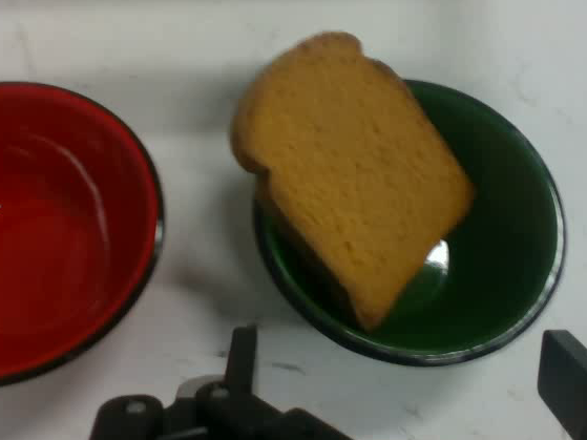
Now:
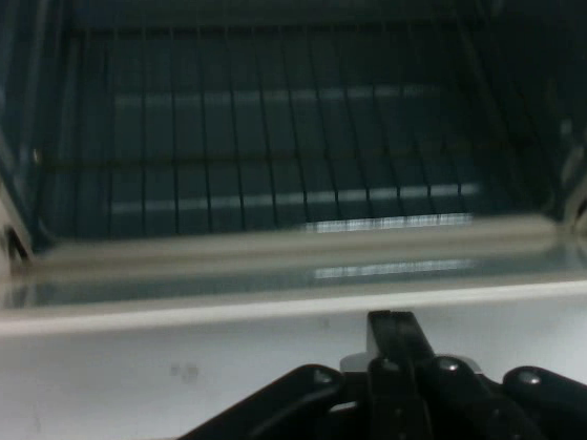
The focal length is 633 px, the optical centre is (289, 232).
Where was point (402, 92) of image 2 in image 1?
out of view
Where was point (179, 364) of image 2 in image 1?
out of view
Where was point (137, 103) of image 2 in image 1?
out of view
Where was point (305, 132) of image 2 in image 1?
out of view
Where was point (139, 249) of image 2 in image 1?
out of view
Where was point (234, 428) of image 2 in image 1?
on the gripper
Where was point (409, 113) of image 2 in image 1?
out of view
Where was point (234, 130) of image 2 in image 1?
out of view
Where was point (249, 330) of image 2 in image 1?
out of view
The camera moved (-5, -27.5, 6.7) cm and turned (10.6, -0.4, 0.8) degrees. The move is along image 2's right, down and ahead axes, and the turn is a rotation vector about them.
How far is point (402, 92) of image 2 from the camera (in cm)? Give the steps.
Match in image 1: out of view, so can't triangulate
Depth by eye ≈ 59.1 cm
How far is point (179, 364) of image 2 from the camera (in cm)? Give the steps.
Match in image 1: out of view, so can't triangulate
Depth by eye ≈ 44.8 cm
